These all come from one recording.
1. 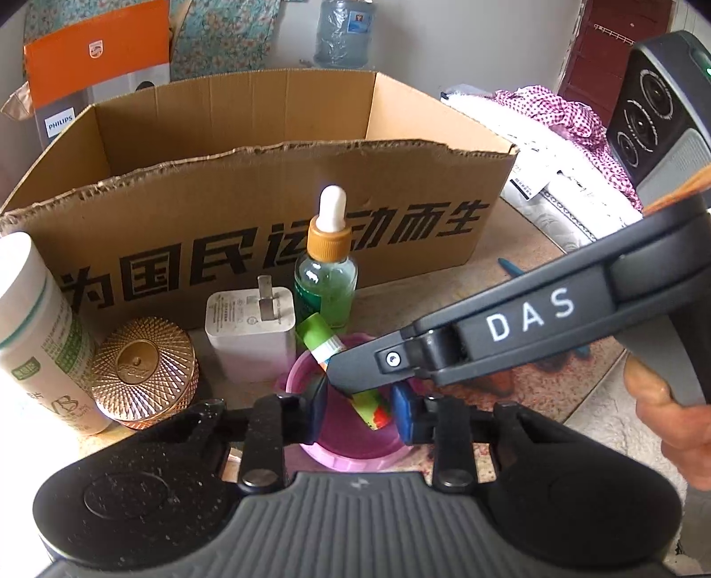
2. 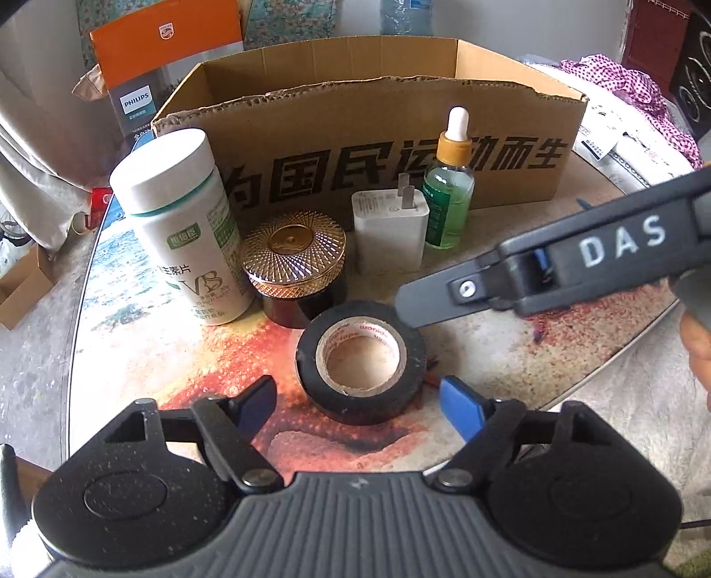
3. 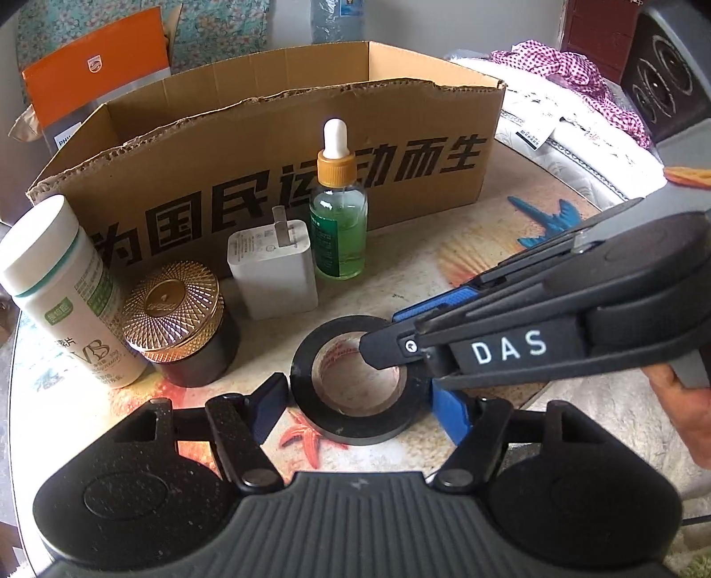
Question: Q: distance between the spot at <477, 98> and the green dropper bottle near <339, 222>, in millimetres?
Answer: ~132 mm

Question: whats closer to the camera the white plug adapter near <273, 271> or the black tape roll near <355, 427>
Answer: The black tape roll is nearer.

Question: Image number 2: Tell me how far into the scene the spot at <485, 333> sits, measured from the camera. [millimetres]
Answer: It's 189 mm away.

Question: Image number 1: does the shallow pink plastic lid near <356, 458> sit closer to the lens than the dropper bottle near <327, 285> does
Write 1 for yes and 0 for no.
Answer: 1

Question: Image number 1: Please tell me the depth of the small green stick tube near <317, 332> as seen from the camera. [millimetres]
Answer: Approximately 161 mm.

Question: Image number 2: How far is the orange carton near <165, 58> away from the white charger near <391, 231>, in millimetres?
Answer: Just about 999 mm.

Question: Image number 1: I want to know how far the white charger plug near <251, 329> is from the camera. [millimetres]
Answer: Close to 147 mm.

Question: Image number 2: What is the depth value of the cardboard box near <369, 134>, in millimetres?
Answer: About 179 mm.

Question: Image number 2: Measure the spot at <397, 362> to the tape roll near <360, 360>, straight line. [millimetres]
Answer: Roughly 21 mm.

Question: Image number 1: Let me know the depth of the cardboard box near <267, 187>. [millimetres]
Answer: Roughly 142 mm.

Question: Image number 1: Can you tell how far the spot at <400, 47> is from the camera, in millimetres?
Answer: Approximately 1467 mm.

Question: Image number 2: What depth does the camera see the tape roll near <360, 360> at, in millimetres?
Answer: 175 mm, roughly.

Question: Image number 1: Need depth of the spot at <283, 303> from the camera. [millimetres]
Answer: About 159 mm.

